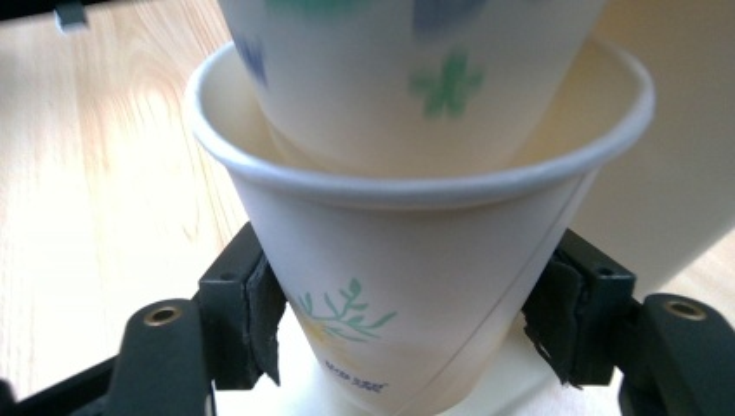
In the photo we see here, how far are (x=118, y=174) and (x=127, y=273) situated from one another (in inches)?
2.67

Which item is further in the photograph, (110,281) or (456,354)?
(110,281)

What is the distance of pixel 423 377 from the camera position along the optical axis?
75mm

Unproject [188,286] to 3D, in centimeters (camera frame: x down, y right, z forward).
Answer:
(3.3, -7.6, 15.9)

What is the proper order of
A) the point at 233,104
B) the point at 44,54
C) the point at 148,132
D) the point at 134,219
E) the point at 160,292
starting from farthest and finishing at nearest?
the point at 44,54
the point at 148,132
the point at 134,219
the point at 160,292
the point at 233,104

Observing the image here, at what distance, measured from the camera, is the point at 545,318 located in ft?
0.264

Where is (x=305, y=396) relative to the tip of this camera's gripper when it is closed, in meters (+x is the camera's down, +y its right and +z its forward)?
(0.054, -0.029, 0.013)

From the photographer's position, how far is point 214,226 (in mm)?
180

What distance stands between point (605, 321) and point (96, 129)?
0.894 feet

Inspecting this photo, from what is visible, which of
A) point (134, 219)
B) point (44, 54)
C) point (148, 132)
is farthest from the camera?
point (44, 54)

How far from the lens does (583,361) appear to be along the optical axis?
0.233 ft

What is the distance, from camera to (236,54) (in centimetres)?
6.8

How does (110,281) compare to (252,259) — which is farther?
(110,281)

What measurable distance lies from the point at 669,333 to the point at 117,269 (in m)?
0.190

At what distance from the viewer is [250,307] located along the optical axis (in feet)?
0.225

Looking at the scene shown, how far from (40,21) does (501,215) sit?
0.435m

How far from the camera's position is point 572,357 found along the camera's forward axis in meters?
0.071

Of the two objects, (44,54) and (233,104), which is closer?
(233,104)

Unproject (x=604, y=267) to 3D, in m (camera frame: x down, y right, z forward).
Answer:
(0.011, 0.044, 0.070)

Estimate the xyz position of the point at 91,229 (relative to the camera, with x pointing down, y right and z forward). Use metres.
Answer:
(0.010, -0.132, 0.179)

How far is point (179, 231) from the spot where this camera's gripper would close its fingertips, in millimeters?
118

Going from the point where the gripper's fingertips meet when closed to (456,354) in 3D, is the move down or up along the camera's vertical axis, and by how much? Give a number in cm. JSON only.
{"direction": "down", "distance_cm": 1.9}

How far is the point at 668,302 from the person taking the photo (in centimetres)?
6.3

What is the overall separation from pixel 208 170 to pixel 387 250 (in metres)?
0.184

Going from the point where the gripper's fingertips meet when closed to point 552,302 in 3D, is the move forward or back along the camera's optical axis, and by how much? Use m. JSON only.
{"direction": "back", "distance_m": 0.035}

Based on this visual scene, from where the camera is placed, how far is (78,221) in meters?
0.183

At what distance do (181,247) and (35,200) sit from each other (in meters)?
0.089
